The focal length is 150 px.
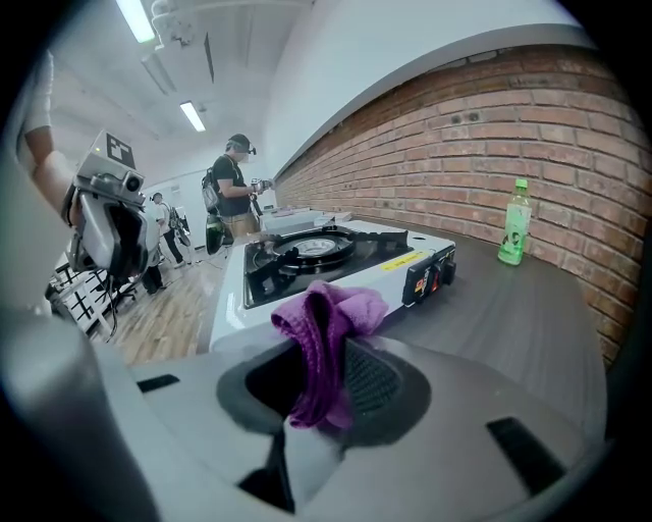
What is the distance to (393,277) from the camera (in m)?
0.152

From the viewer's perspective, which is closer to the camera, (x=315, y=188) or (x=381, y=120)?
(x=381, y=120)

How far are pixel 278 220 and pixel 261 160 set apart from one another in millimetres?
3541

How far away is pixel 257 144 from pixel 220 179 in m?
3.528

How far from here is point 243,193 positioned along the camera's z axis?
1320mm

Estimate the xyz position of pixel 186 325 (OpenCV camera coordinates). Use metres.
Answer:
(-1.365, 0.669, 1.153)

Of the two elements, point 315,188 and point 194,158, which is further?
point 194,158

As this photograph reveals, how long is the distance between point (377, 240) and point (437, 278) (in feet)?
0.348

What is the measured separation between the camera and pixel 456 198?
0.460 meters

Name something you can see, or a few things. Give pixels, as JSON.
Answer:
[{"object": "green bottle", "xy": [515, 236]}]

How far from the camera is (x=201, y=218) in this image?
354.5cm

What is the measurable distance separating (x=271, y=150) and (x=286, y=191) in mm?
972

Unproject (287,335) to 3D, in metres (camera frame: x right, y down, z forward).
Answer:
(-0.023, 0.049, 0.090)

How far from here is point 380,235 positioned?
0.666 ft

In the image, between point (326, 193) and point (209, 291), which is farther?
point (209, 291)

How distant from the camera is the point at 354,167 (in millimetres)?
960

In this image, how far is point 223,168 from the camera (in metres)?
1.156

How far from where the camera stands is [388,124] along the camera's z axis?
610 mm
